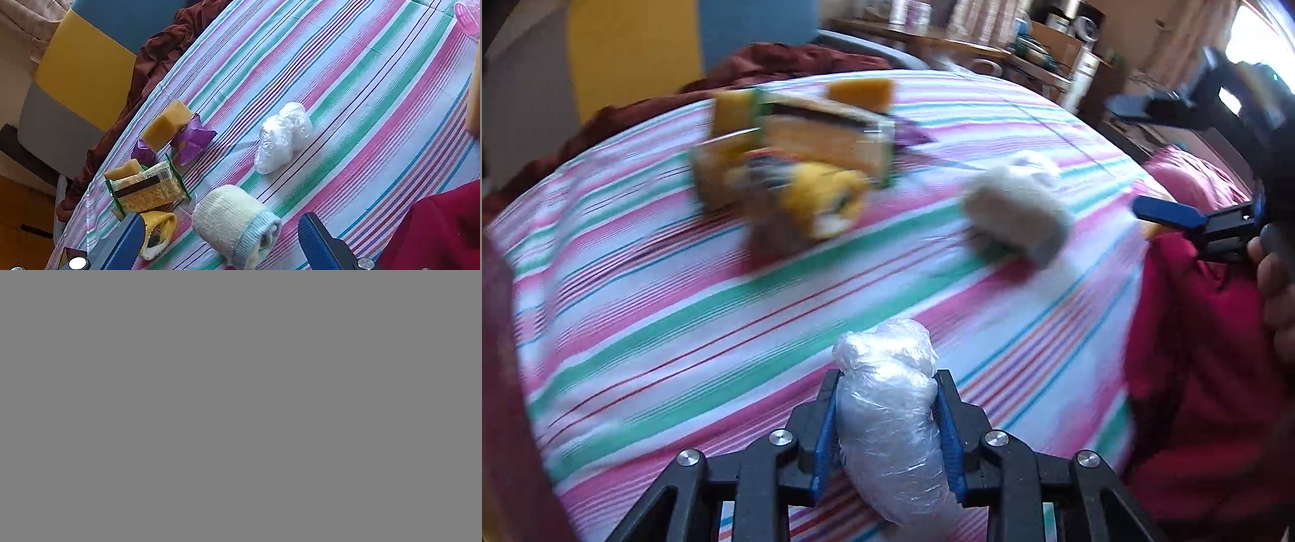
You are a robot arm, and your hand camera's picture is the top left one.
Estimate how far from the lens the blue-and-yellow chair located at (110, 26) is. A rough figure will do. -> Depth: 80cm.
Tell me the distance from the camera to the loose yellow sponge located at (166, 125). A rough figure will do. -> About 29cm from the camera.
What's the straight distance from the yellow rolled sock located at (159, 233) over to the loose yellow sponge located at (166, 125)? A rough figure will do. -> Roughly 13cm in a straight line.
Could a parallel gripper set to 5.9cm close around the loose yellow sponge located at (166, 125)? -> Yes
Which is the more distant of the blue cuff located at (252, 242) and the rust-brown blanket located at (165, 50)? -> The rust-brown blanket is further.
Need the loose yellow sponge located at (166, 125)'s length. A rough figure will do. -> That's around 8cm.
